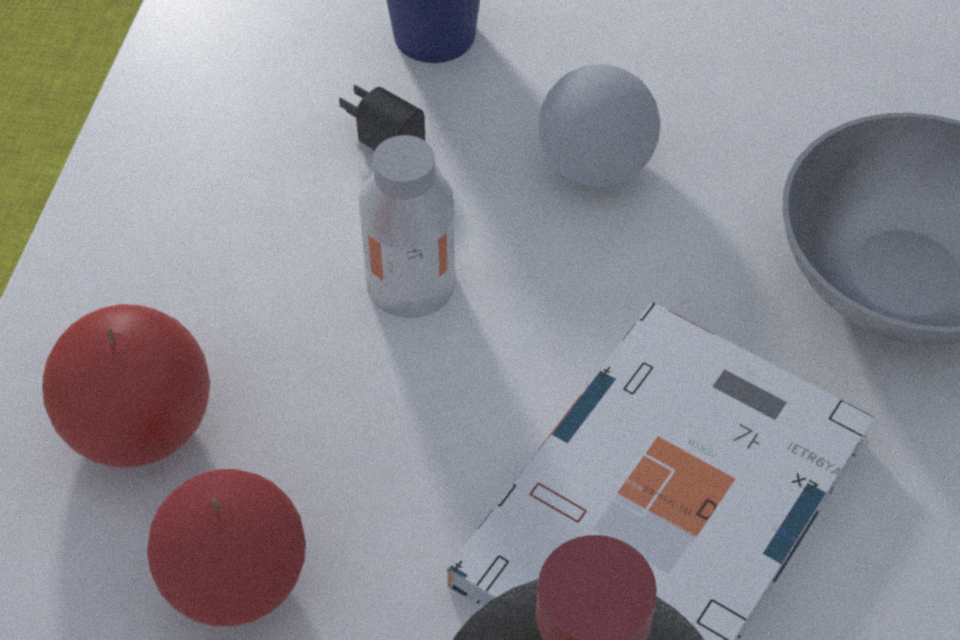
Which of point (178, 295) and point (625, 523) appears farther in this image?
point (178, 295)

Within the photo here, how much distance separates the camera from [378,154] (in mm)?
774

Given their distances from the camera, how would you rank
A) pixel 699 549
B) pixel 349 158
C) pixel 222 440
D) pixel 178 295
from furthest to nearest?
pixel 349 158 > pixel 178 295 > pixel 222 440 > pixel 699 549

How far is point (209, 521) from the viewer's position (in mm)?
693

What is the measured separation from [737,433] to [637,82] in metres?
0.20

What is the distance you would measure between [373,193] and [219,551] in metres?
0.20

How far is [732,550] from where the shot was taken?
2.413 feet

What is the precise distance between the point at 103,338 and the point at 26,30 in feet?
5.48

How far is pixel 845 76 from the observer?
3.092 feet

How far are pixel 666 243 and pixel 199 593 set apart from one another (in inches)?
12.84

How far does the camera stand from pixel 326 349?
826mm

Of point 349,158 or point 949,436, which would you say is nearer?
point 949,436

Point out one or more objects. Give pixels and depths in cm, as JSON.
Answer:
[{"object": "bottle", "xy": [407, 230], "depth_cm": 78.2}, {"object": "book", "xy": [675, 474], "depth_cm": 75.9}]

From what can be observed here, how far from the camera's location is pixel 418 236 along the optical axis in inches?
30.91

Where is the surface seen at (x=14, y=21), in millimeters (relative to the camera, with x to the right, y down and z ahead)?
(-669, -429, 2297)

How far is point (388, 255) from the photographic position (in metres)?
0.80

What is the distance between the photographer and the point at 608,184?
0.87 meters

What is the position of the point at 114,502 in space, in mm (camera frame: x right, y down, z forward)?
(-177, 88, 773)
